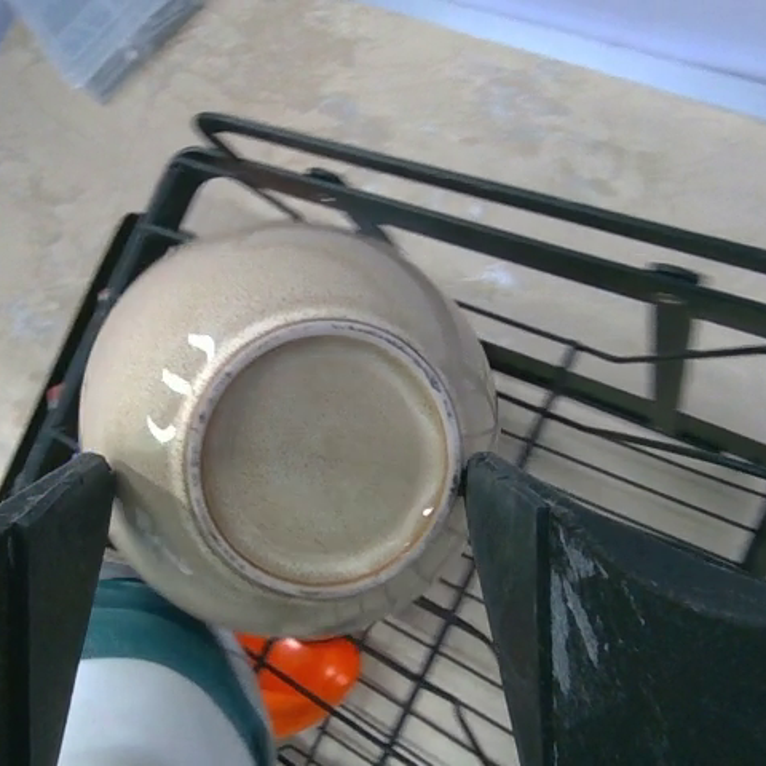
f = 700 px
Ignoring left-right and up-down, how far ahead of the fingers along the tool axis is the dish rack located at 564,206? A rough figure will do. Answer: I'd say 3 cm.
State the lateral offset of the dish rack located at 564,206 with respect to the gripper tips. A rough figure will do. Answer: Looks like 6 cm right.
